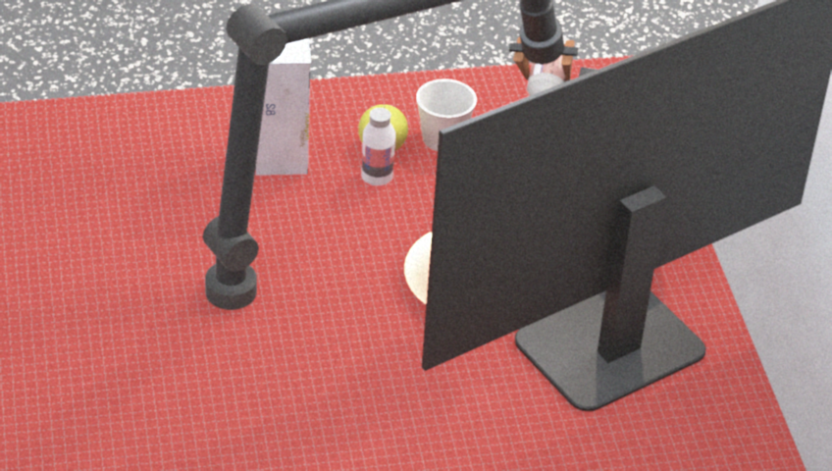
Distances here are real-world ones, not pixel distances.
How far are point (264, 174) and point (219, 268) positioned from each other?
0.898 ft

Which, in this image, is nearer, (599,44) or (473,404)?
(473,404)

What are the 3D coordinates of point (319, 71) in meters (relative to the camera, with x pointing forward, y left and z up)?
(4.664, 0.208, 0.354)

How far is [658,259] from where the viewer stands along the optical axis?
284.0cm

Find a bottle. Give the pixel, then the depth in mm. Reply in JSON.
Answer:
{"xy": [378, 148], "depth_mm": 3082}

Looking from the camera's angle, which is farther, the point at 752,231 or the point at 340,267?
the point at 752,231

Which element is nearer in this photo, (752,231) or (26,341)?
(26,341)

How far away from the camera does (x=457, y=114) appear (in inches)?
126.55

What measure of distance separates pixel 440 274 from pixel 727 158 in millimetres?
448

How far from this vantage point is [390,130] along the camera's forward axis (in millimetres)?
3078

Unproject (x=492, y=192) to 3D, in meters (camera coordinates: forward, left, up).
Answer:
(2.548, -0.090, 0.050)

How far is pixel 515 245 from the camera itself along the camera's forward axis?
2639 millimetres

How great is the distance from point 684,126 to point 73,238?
88.4 cm

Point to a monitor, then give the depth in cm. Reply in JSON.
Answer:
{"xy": [620, 197], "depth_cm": 270.5}

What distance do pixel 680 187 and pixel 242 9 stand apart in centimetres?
60.1

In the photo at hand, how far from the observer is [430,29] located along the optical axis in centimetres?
479.2

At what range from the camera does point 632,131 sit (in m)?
2.635

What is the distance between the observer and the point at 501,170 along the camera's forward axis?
99.73 inches

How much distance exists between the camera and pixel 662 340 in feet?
9.542
